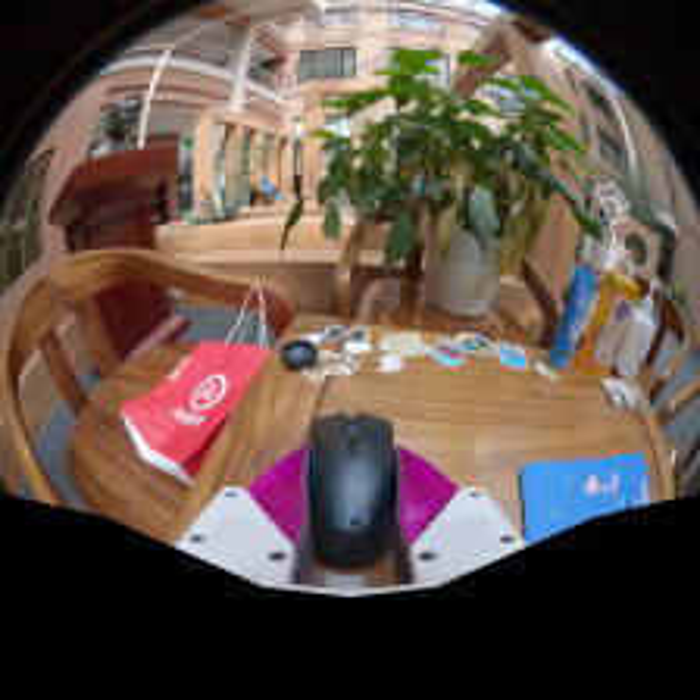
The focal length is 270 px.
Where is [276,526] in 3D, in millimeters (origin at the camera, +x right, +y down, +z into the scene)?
(-26, 62, 78)

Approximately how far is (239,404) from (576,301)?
1.480 feet

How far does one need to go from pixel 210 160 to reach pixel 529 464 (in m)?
5.84

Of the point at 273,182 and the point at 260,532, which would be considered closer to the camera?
the point at 260,532

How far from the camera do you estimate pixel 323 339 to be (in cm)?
37.2

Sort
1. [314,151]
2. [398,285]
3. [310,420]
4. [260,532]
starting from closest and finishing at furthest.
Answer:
[260,532] < [310,420] < [398,285] < [314,151]

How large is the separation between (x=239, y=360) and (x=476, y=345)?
41.5cm

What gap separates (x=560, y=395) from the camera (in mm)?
284

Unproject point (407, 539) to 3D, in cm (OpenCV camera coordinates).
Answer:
(1.9, 6.4, 7.4)

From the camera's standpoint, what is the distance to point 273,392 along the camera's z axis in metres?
0.28

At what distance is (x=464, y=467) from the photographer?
8.34 inches

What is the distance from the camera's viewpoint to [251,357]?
19.32 inches

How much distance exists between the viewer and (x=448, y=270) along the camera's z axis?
739 mm

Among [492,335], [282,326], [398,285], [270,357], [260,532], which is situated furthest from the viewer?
[398,285]

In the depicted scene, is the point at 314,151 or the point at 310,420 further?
the point at 314,151

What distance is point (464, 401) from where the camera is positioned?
28.1 cm

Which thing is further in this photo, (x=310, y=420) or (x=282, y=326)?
(x=282, y=326)

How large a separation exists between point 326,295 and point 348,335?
1.10 meters

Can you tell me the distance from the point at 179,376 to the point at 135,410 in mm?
152

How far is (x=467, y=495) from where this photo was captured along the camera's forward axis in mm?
94

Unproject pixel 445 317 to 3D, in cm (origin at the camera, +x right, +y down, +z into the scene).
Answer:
(28.9, -9.7, 79.7)

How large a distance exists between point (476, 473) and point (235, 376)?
41.1 cm

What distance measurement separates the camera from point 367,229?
0.86 metres
